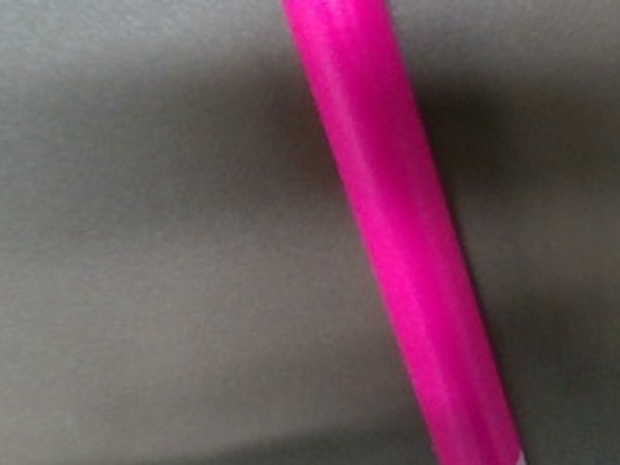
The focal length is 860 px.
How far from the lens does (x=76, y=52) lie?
148 millimetres

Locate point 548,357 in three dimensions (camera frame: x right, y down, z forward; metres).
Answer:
(0.046, 0.024, 0.164)

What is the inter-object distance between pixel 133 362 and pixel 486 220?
0.070 meters

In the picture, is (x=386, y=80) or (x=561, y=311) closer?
(x=386, y=80)

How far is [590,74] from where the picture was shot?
0.146 metres

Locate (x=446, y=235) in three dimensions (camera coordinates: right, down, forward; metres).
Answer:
(0.024, 0.001, 0.149)

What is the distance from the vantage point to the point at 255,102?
0.493ft

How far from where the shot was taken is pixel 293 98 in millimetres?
150

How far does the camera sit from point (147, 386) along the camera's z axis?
0.548 ft

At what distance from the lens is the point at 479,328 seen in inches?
6.13

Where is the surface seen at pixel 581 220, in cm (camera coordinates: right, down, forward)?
(5.0, -0.2, 15.5)

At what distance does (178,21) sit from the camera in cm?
14.6

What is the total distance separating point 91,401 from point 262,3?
0.265 feet

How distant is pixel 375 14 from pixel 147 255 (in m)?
0.059

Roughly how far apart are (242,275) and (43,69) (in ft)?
0.160

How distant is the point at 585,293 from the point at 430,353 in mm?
33

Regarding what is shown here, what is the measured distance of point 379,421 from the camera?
0.554ft

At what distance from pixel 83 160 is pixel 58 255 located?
0.019 meters

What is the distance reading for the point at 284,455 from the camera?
0.171 metres

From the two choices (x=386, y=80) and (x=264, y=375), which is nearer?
(x=386, y=80)

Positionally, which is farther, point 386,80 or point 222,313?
point 222,313
